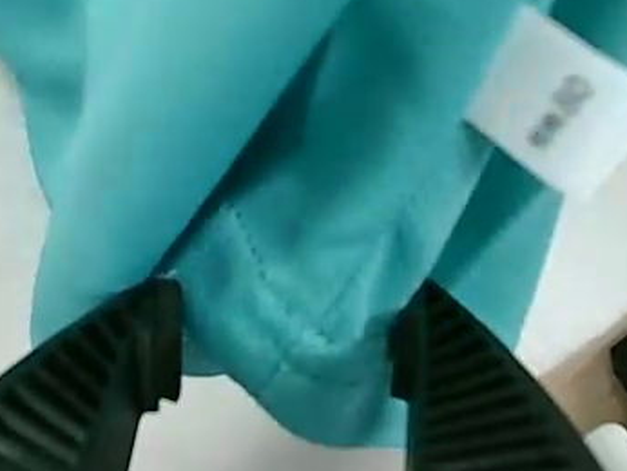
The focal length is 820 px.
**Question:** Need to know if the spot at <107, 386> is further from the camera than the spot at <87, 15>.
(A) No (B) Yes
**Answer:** A

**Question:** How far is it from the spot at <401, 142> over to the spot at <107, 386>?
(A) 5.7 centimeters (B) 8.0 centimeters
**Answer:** A

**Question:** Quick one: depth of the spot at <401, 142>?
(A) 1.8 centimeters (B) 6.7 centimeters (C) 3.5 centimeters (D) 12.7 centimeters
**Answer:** D

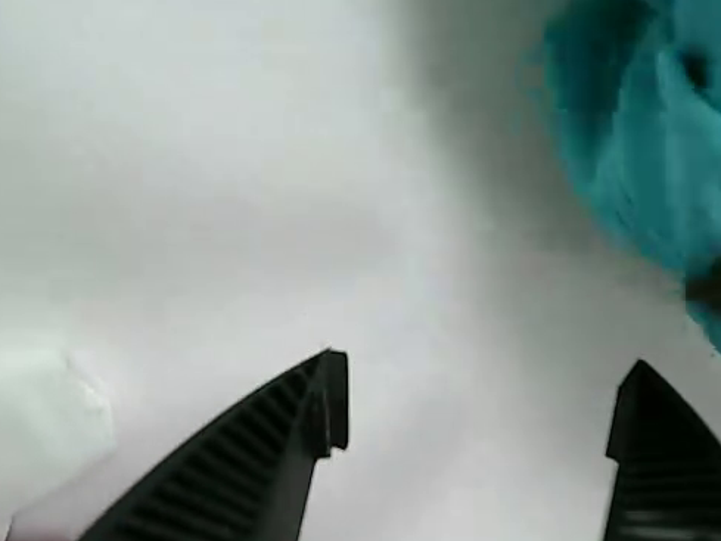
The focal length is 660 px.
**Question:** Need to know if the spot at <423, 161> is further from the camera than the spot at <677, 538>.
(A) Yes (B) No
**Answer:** A

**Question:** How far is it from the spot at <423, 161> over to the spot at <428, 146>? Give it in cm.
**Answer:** 0.4 centimeters.

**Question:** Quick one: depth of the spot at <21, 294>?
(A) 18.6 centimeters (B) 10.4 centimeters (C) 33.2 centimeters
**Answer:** A

